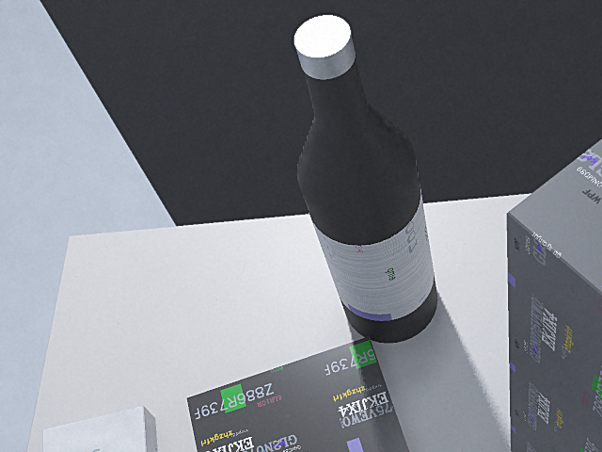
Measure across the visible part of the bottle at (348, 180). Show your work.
Physical size ≈ 7.4 cm
Opposite edges: (300, 189), (417, 169)
Size in the image = √((417 - 300)² + (189 - 169)²) = 119 px
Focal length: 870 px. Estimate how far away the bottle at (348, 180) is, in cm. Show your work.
Distance from the camera = focal length · physical size / size in the image = 870 · 7.4 / 119 = 54.1 cm
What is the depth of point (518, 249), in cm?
37.9
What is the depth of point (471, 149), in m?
0.993
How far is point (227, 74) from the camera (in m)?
0.899
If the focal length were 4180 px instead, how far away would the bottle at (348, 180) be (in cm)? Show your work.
Distance from the camera = focal length · physical size / size in the image = 4180 · 7.4 / 119 = 259.9 cm
